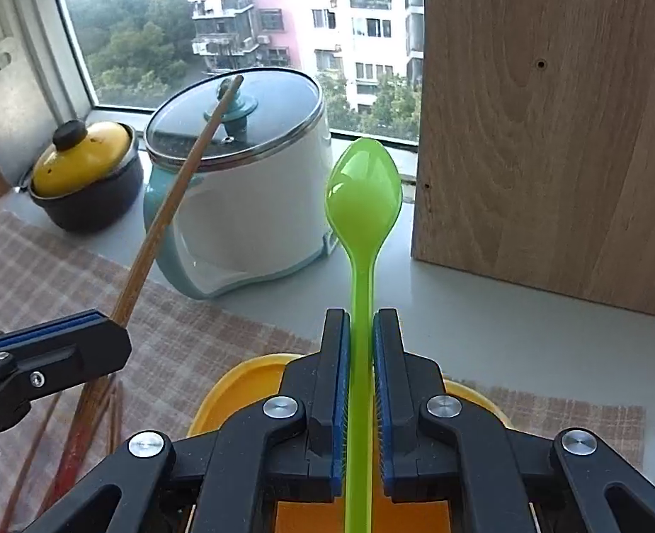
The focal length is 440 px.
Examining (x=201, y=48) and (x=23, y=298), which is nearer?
(x=23, y=298)

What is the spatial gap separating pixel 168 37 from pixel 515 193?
0.512 metres

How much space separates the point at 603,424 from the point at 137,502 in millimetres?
340

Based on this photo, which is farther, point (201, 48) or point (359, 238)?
point (201, 48)

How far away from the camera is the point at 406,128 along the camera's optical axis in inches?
19.41

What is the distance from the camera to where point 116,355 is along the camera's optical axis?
139mm

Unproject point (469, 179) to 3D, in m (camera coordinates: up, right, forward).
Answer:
(0.070, 0.117, 0.340)

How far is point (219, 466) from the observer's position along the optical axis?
0.069 metres

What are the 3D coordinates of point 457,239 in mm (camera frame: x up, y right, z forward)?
(23, 118, 383)

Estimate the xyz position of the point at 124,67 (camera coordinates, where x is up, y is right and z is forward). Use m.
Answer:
(0.314, -0.343, 0.611)

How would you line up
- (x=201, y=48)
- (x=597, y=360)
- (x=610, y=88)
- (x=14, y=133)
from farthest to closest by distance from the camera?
1. (x=14, y=133)
2. (x=201, y=48)
3. (x=597, y=360)
4. (x=610, y=88)

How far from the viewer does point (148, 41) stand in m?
0.553

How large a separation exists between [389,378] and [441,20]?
0.901ft

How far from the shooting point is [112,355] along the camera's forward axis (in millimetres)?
138

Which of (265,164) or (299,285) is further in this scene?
(299,285)

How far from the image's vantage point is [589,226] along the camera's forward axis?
31.3 centimetres

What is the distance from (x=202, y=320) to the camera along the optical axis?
15.71 inches

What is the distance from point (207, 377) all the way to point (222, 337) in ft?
0.137

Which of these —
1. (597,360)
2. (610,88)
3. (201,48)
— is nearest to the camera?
(610,88)

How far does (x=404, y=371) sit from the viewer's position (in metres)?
0.095

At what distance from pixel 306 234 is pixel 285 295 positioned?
0.062 metres

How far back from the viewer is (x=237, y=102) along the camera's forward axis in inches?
14.08

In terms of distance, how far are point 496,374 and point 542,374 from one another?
41 mm
